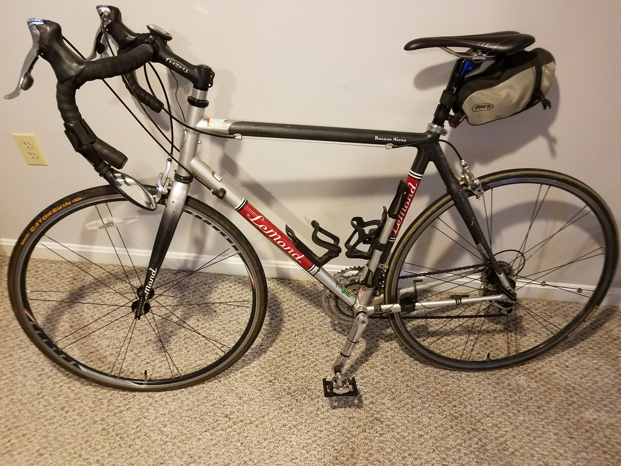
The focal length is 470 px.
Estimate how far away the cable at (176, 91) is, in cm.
102.7
